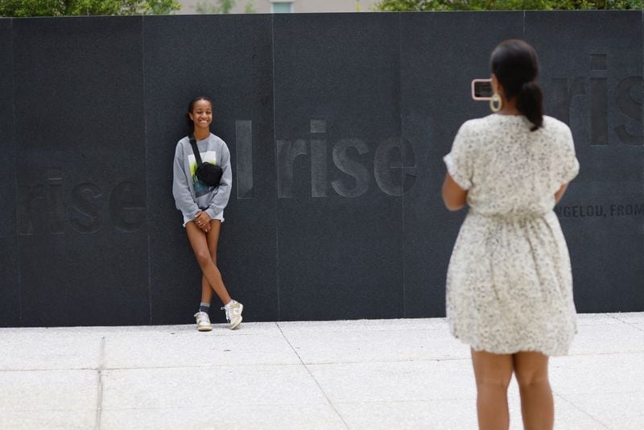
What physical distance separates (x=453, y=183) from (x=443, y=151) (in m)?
9.45

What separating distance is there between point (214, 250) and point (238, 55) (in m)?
1.71

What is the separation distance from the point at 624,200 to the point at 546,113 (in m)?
1.05

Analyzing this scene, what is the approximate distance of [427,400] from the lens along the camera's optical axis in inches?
480

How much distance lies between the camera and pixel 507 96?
8.32 meters

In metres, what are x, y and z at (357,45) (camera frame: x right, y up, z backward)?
(0.31, 1.46, -17.56)

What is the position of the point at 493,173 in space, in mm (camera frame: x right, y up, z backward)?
(694, 168, -8266)

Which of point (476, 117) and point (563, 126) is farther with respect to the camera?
point (476, 117)

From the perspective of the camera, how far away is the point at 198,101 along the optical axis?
55.1ft

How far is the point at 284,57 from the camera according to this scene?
17.5m

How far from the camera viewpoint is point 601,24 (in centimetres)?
1802

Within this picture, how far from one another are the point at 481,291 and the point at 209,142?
879 cm

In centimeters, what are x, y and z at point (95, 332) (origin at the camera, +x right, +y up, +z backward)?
(-188, -98, -1686)

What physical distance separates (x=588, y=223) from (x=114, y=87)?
14.3 feet

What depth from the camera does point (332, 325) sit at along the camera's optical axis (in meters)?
17.4

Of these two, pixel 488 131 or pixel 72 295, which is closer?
pixel 488 131

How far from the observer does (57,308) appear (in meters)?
17.3

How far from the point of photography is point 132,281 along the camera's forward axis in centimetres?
1741

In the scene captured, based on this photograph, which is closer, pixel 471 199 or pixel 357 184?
pixel 471 199

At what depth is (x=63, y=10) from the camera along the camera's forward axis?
116 feet

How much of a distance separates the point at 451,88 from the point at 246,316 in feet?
8.73
